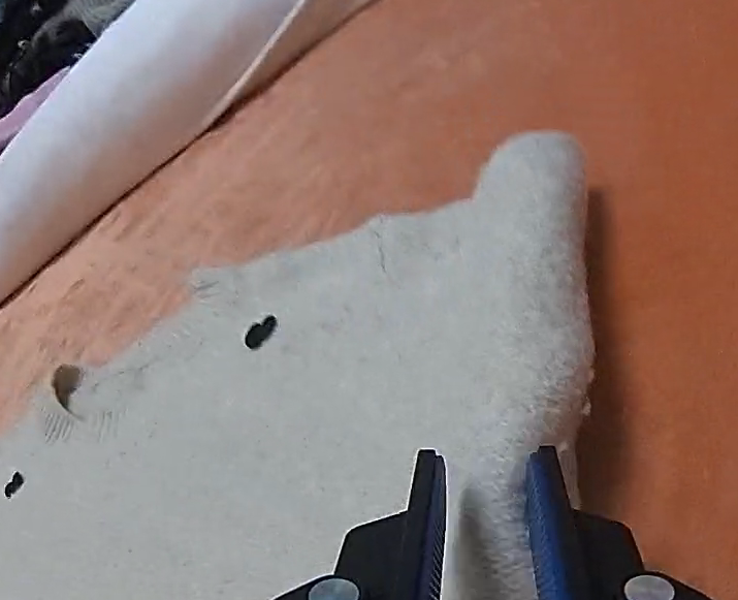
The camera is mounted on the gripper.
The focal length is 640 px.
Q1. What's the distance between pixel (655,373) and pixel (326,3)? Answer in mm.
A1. About 592 mm

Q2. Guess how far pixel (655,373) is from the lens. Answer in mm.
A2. About 182 mm

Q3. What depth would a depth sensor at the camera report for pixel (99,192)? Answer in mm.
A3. About 698 mm

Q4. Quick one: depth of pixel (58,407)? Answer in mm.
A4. About 378 mm

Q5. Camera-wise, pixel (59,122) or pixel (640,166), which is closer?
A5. Pixel (640,166)

